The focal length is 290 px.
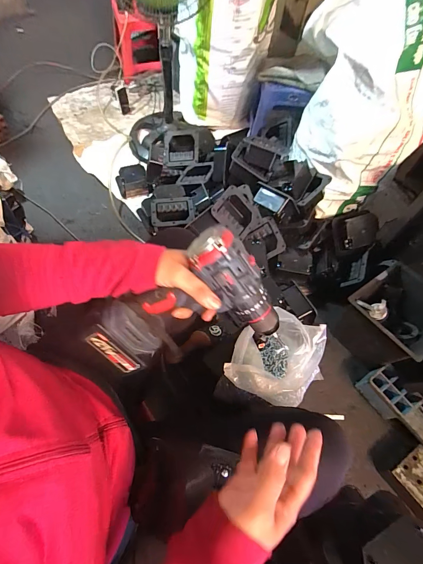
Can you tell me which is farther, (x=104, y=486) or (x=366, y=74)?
(x=366, y=74)

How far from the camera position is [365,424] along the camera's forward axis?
894 millimetres

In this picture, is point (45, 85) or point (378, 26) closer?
point (378, 26)

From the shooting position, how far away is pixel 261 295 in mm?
366

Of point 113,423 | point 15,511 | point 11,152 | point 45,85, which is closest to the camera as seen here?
point 15,511

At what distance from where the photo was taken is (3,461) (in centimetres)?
17.0

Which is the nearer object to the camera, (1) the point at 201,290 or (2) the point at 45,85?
(1) the point at 201,290

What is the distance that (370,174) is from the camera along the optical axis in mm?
1111

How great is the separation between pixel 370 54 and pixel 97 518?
1253 mm

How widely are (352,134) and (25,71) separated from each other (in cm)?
177.4

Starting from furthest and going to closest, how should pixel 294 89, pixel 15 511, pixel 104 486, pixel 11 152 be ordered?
pixel 11 152
pixel 294 89
pixel 104 486
pixel 15 511

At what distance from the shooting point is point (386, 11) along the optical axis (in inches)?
38.30

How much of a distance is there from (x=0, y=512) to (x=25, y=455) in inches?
1.42

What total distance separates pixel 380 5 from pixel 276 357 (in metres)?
0.98

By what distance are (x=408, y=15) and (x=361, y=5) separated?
128 millimetres

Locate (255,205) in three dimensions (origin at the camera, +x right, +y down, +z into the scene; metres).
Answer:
(0.139, -0.230, 1.077)

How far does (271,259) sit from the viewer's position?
3.548ft

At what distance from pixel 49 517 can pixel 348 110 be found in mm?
1221

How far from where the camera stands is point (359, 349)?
0.98 m

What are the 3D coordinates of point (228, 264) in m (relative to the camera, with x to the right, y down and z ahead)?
(0.015, -0.011, 0.334)

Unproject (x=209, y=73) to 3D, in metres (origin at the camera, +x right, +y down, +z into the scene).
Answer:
(-0.030, -0.841, 1.447)

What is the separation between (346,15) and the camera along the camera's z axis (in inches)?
40.18

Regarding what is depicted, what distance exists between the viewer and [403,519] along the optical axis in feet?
1.18
